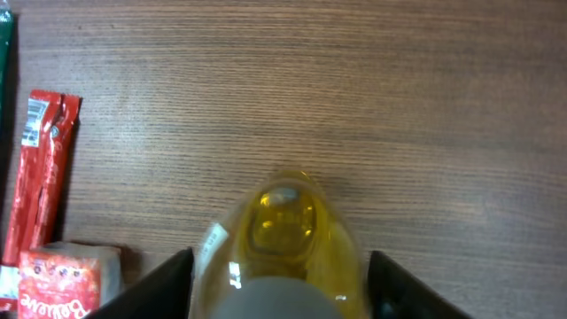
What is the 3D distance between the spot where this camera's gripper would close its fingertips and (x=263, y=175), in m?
0.105

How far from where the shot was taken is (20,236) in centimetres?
19.3

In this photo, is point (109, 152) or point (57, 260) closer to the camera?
point (57, 260)

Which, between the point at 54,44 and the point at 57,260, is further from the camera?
the point at 54,44

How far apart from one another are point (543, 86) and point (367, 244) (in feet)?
0.514

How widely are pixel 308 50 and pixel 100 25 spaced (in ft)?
0.489

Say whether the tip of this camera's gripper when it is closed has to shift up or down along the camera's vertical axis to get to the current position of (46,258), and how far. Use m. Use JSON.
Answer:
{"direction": "down", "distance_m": 0.026}

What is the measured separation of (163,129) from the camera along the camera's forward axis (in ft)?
0.656

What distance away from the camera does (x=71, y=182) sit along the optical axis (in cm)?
20.3

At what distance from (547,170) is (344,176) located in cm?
13.4

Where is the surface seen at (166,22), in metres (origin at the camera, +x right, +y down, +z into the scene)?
(-0.080, -0.096, 0.200)

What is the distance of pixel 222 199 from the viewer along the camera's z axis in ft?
0.649

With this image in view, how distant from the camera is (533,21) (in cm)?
18.9

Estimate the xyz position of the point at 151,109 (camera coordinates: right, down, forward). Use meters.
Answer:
(-0.090, -0.035, 0.200)

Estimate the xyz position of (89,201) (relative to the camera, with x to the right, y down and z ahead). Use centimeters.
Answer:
(-13.6, 3.0, 20.2)

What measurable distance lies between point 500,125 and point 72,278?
28.8cm

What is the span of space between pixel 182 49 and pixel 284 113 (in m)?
0.085

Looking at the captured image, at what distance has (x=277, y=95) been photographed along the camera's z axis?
19.7 cm

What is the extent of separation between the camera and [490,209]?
0.623ft

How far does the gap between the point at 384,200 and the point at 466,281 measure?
7.6cm

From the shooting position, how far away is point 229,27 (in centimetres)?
19.8

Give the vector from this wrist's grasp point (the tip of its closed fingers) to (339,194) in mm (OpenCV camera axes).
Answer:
(40, -11, 100)

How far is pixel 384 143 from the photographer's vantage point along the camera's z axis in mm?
193

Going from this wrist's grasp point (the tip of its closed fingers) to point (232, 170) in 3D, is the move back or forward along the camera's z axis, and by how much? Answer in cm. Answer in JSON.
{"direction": "forward", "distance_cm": 10.3}
